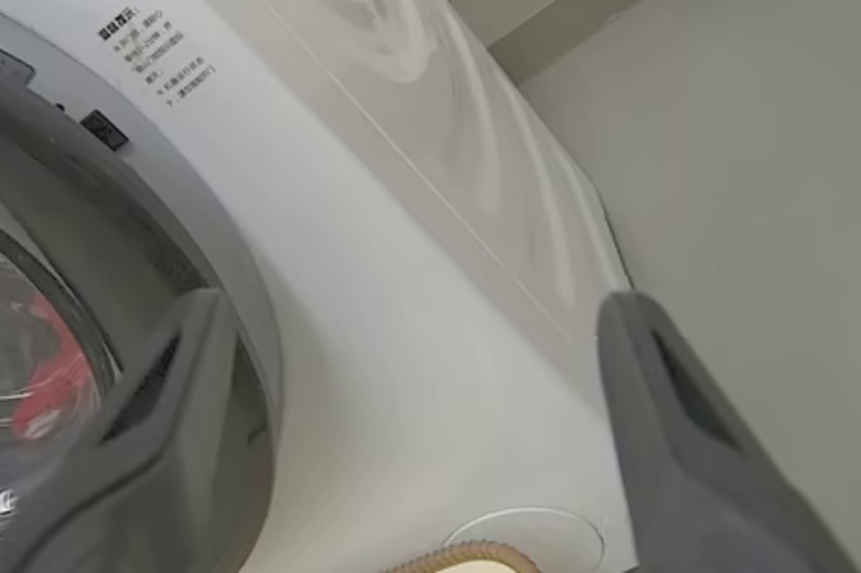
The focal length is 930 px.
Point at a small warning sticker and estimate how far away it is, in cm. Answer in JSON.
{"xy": [140, 32], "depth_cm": 39.1}
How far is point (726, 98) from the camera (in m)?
0.879
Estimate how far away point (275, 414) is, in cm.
46.0
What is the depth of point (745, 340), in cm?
67.0
